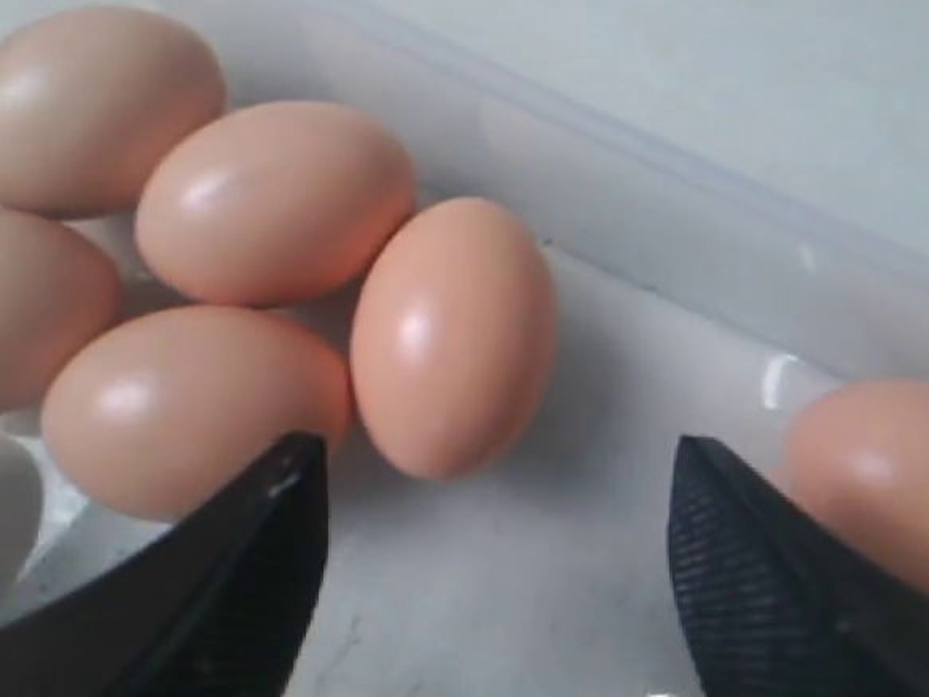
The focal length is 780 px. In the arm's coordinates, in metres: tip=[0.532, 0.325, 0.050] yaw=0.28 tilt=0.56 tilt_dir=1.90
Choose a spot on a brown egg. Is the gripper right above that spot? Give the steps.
Brown egg: pixel (182, 394)
Going straight down, the gripper lands at: (506, 473)
Gap right in the image ~ -0.058 m
Gap up in the image ~ 0.015 m
Image right, in the arm's axes = (cos(yaw), sin(yaw)) = (cos(0.28), sin(0.28)) = (0.961, 0.276)
Image up, in the arm's axes = (-sin(yaw), cos(yaw)) = (-0.276, 0.961)
Move = gap right * image right + gap up * image up = -0.058 * (0.961, 0.276) + 0.015 * (-0.276, 0.961) = (-0.060, -0.002) m
New position = tip + move = (0.532, 0.325) + (-0.060, -0.002) = (0.472, 0.323) m
Length of the move = sqrt((-0.060)**2 + (-0.002)**2) = 0.060 m
Lined up (within 0.02 m)? 0.060 >= 0.02, so no
